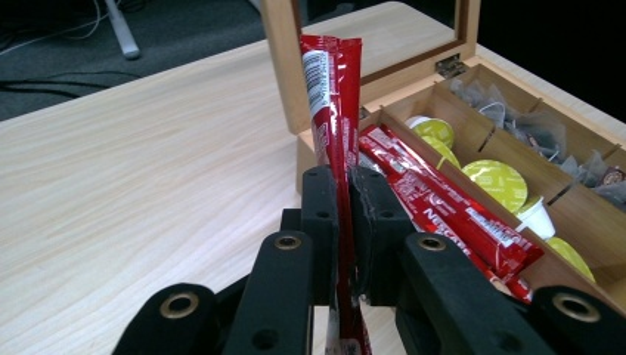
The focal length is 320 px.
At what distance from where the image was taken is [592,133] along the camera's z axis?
10.71 inches

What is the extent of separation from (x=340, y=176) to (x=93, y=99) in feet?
1.281

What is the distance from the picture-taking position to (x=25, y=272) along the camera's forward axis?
9.83 inches

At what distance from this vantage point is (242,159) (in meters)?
0.330

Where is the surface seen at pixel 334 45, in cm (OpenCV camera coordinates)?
(0.8, -4.9, 11.8)

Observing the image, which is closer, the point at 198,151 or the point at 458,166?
the point at 458,166

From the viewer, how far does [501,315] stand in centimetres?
5.2

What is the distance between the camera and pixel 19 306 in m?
0.235

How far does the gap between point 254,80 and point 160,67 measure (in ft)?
4.248

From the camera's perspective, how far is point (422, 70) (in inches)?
11.95

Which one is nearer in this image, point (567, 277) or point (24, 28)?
point (567, 277)

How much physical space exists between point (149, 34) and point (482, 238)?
1.895 m

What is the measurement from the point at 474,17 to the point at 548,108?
11.4 centimetres

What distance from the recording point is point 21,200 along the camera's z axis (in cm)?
28.9

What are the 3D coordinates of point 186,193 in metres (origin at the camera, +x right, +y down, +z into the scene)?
(-0.119, 0.014, 0.302)

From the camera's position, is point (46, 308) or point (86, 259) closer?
point (46, 308)

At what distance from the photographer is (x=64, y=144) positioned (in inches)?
13.11
